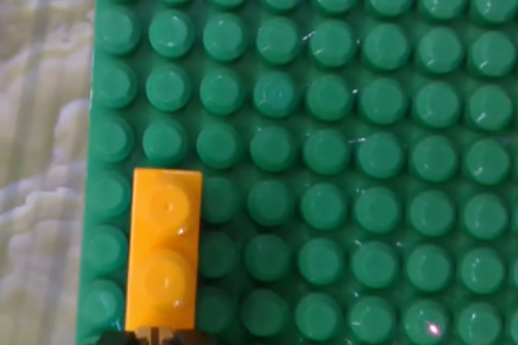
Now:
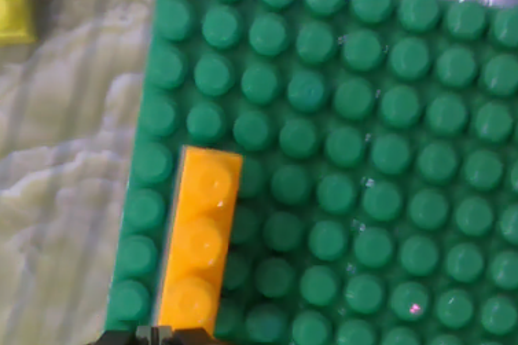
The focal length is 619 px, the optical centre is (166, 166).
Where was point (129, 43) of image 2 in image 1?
[75, 66]
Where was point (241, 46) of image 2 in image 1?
[195, 52]
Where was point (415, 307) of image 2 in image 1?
[433, 329]
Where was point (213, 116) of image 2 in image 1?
[172, 133]
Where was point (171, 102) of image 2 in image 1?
[121, 122]
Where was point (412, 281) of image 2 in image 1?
[425, 298]
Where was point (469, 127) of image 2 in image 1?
[464, 115]
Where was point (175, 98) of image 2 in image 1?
[125, 117]
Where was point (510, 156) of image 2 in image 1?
[515, 142]
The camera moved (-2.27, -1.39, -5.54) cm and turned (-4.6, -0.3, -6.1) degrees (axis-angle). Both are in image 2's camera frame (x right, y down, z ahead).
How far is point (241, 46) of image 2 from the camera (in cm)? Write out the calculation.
Match in image 1: (195, 52)
Lens distortion: small
Corrected for the turn = (195, 52) rotated by (4.6, 0.3, 6.1) degrees = (214, 4)
Disparity in y = 4 - 46 = -42 px
Pixels from centre = 4 - 166 = -162 px
Depth = (focal length * move down - pixels from centre * move ahead) / disparity = (619 * (-1.39) - (-162) * (-5.54)) / (-42) = (-860.41 - 897.48) / (-42) = -1757.89 / (-42) = 41.9 cm
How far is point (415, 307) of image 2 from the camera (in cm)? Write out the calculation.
Match in image 1: (433, 329)
Lens distortion: small
Corrected for the turn = (433, 329) rotated by (4.6, 0.3, 6.1) degrees = (416, 304)
Disparity in y = 304 - 307 = -3 px, too small to triangulate
Estimated depth ~ 42.3 cm
